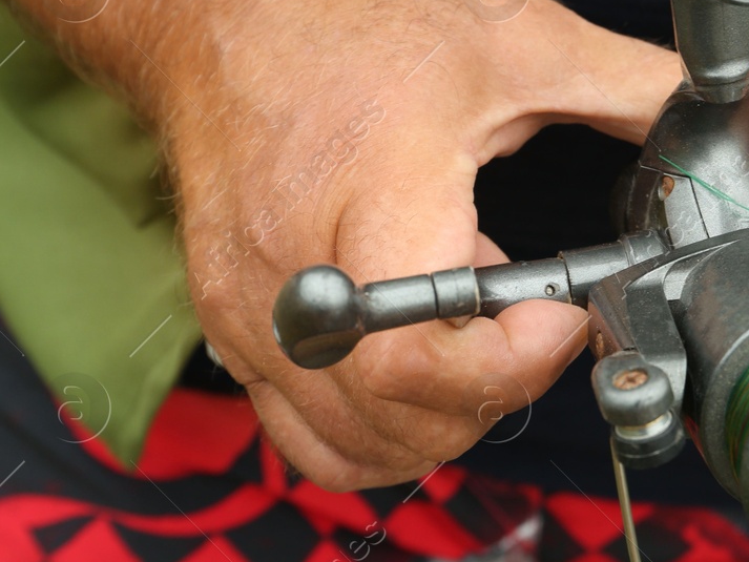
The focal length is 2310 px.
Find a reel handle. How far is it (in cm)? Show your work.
Pixel: (429, 296)
Edges: (274, 327), (658, 250)
Apparent size = √((658 - 274)² + (327 - 250)²) = 392 px
Physical size ≈ 7.2 cm
Depth = focal length × physical size / apparent size = 2310 × 7.2 / 392 = 42.4 cm
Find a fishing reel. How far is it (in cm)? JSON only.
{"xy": [739, 313], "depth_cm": 41.8}
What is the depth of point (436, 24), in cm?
48.3
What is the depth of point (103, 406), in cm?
58.6
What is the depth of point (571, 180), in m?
0.586
